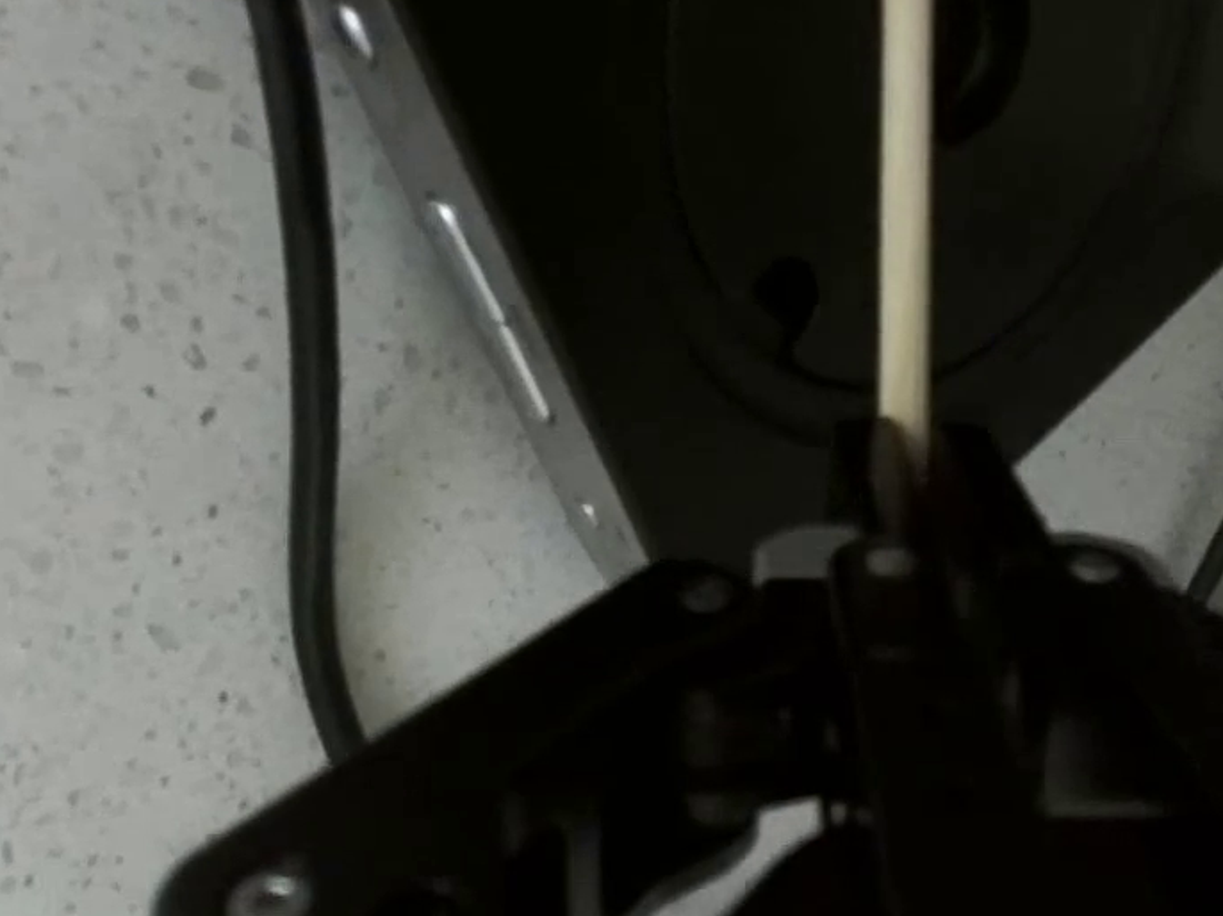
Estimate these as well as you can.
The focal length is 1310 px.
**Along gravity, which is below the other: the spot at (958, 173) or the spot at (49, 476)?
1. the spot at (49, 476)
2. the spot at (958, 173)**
1

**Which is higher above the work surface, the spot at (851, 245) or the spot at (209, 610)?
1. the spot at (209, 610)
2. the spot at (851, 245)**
2

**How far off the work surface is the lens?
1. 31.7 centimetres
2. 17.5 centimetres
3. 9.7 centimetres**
2

